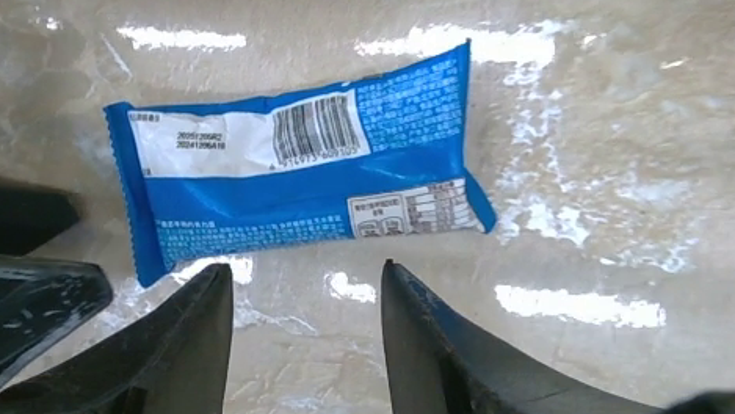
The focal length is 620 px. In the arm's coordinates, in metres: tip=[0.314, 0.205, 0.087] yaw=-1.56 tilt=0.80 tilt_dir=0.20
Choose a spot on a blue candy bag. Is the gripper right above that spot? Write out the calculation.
Blue candy bag: at (354, 157)
Going straight down, the gripper lands at: (336, 244)
Error right in the image ≈ 0.006 m
Error up in the image ≈ 0.028 m
Image right, in the arm's axes = (cos(yaw), sin(yaw)) = (cos(-1.56), sin(-1.56)) = (0.011, -1.000)
Image up, in the arm's axes = (-sin(yaw), cos(yaw)) = (1.000, 0.011)
Move = error right × image right + error up × image up = 0.006 × (0.011, -1.000) + 0.028 × (1.000, 0.011) = (0.028, -0.006) m
New position = tip + move = (0.314, 0.205) + (0.028, -0.006) = (0.342, 0.199) m
Length of the move = √(0.028² + (-0.006)²) = 0.029 m
Lined up (within 0.02 m)? 0.029 ≥ 0.02, so no
